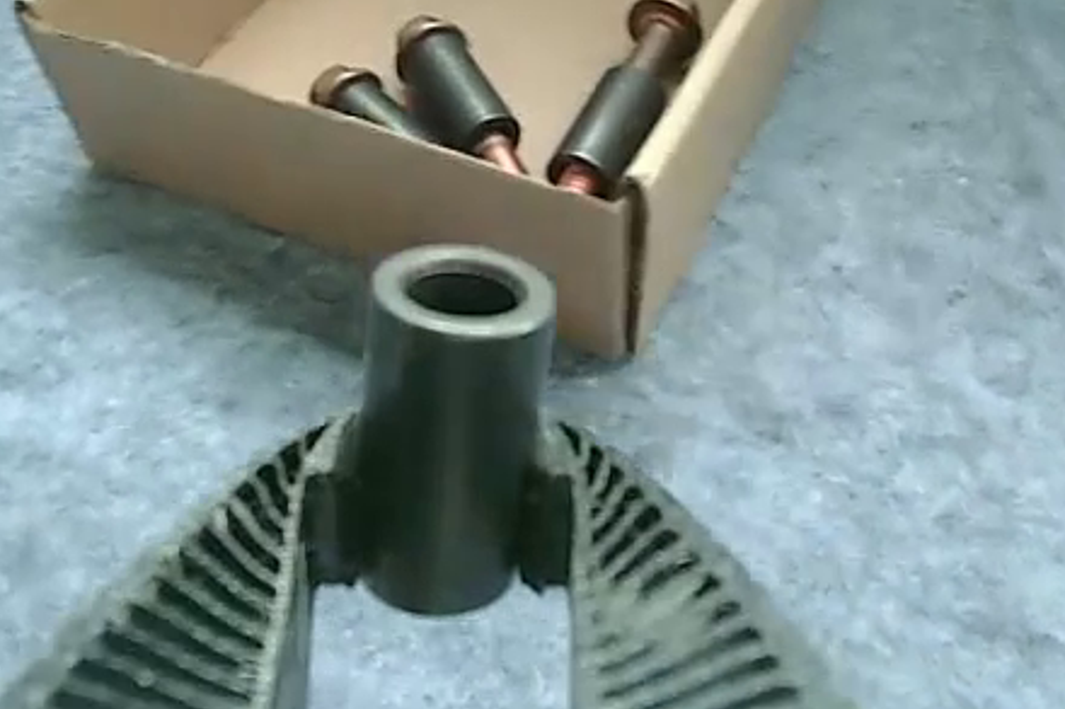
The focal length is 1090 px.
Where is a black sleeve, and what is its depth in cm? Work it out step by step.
Location: (453, 414)
Edges: (418, 612), (462, 245)
Size in pixels = sqrt((462 - 418)**2 + (612 - 245)**2) = 370 px
Physical size ~ 3.7 cm
Distance from the camera = focal length * physical size / size in pixels = 1090 * 3.7 / 370 = 10.9 cm
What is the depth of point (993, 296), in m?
0.24
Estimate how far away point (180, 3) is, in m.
0.29
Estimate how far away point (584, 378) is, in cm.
22.7
